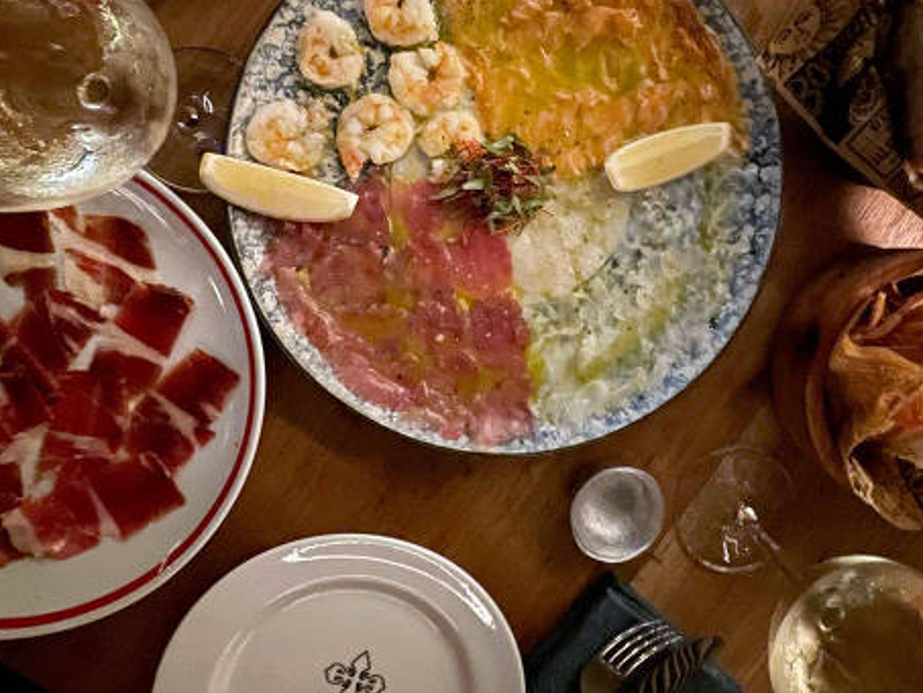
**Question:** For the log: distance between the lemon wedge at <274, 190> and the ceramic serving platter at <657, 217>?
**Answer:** around 208 millimeters

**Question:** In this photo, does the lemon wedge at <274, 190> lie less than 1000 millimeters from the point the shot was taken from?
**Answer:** yep

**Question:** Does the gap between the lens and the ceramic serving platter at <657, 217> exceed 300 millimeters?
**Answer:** yep

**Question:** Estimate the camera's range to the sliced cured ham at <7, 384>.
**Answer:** around 572 millimeters

